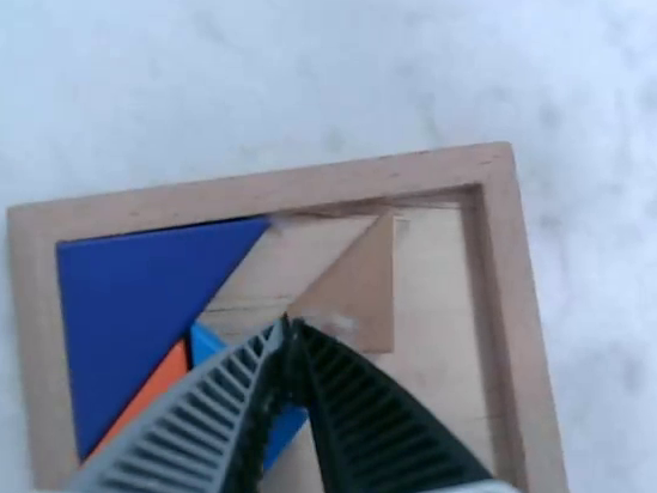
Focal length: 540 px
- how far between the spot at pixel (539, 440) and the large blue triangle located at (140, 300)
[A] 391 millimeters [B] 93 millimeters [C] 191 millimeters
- B
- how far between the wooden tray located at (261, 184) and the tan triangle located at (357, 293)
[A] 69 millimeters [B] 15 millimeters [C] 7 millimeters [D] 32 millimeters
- D
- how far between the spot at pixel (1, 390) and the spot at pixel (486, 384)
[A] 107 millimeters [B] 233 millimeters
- A
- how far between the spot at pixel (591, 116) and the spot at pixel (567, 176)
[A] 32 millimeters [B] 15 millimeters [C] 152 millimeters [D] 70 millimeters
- B
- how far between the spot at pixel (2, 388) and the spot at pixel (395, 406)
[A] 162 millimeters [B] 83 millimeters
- B
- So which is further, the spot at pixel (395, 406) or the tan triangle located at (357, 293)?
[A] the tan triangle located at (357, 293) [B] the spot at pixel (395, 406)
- A
